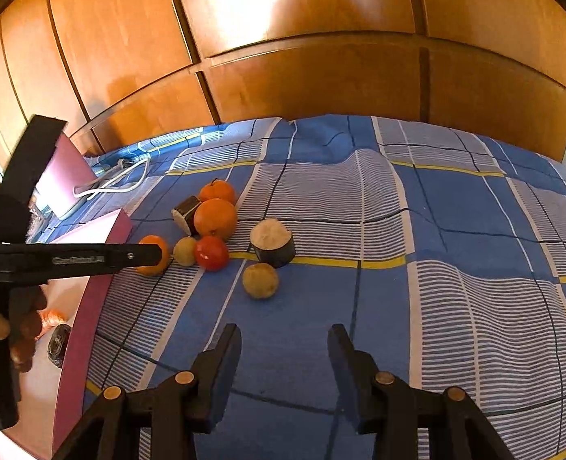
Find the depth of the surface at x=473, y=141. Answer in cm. Approximately 28.4 centimeters.
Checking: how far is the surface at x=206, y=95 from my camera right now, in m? Around 0.431 meters.
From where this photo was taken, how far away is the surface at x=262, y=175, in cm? I'd estimate 30.5 centimeters.
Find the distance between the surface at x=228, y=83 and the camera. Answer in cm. Depth: 40.7 centimeters.
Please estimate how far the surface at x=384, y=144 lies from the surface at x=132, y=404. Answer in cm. I'd say 35.9 centimeters.
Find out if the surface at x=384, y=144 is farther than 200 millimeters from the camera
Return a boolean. True
